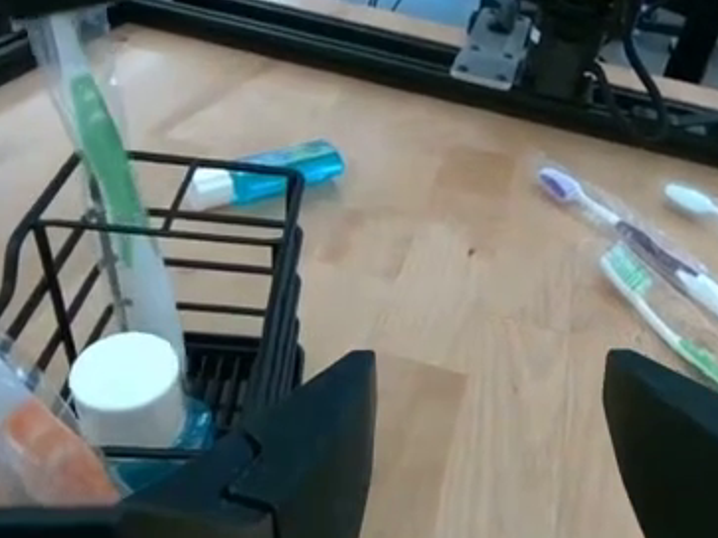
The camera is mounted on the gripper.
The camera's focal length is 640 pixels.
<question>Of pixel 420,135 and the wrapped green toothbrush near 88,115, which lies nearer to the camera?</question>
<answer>the wrapped green toothbrush near 88,115</answer>
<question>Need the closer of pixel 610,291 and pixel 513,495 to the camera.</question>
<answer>pixel 513,495</answer>
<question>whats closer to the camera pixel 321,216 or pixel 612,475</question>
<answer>pixel 612,475</answer>
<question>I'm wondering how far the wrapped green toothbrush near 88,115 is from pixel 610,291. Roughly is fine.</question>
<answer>11 inches</answer>
